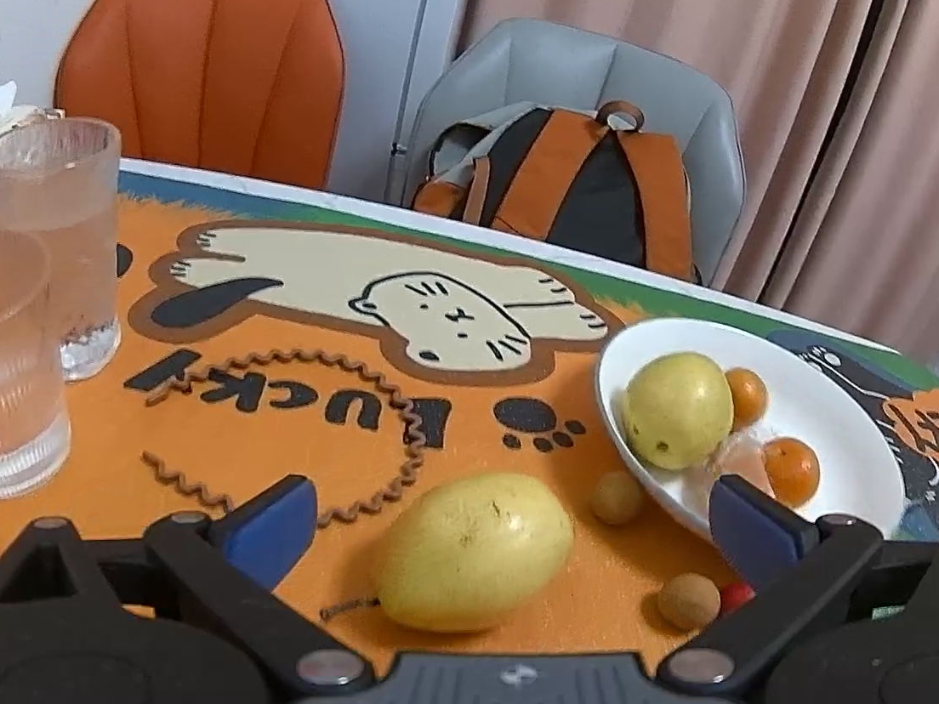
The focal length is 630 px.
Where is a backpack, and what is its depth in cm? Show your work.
Location: (590, 184)
Edge pixels: (440, 135), (689, 200)
Span in the image = sqrt((689 - 440)**2 + (200 - 135)**2) = 257 px
True span ~ 33.9 cm
Distance from the camera = focal length * true span / span in the image = 630 * 33.9 / 257 = 83.1 cm
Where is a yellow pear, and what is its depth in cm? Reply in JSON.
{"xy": [477, 545], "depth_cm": 21.4}
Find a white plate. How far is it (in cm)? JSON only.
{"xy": [860, 476], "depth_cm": 34.9}
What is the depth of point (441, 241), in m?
0.518
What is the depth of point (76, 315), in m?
0.263
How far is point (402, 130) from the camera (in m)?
1.085
